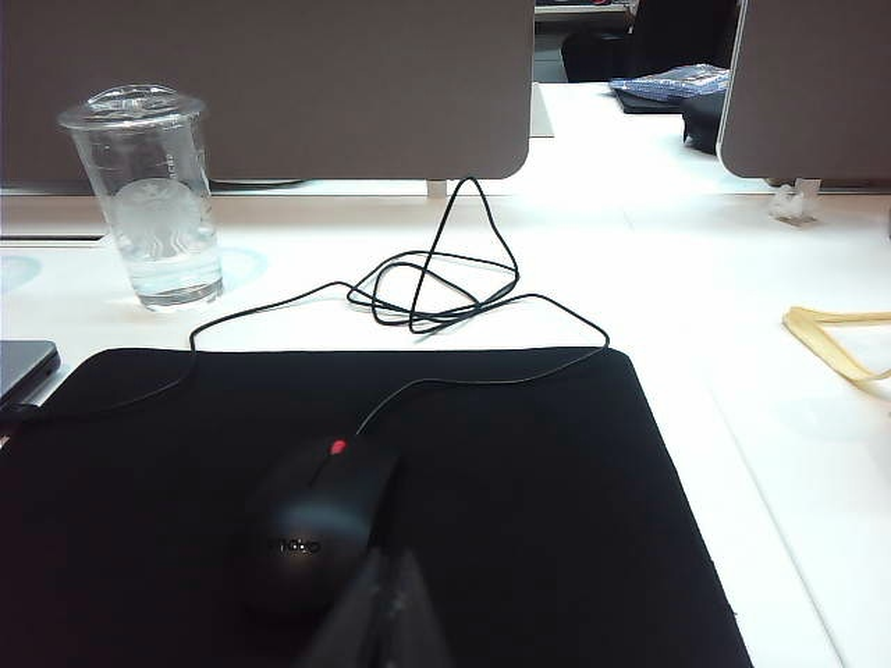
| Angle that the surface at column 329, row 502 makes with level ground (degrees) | 11 |
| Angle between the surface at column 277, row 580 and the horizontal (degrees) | 32 |
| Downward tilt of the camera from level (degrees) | 31 |
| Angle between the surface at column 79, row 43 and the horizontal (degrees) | 86 |
